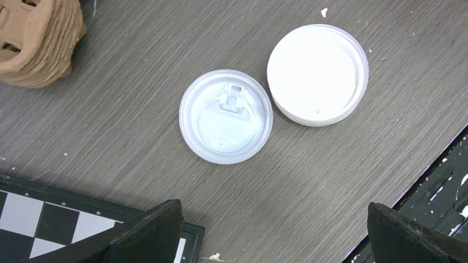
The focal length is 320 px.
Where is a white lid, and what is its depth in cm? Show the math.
Position in the image: (226, 111)
Edges: (225, 69), (225, 164)
Size in the image = 164 - 69 = 95 px
Actual size ≈ 9.2 cm
Distance from the camera = focal length * actual size / size in the image = 320 * 9.2 / 95 = 31.0 cm
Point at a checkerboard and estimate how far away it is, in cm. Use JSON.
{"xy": [24, 223], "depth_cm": 30.3}
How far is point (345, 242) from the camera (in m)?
0.327
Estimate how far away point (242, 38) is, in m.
0.330
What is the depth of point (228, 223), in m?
0.326
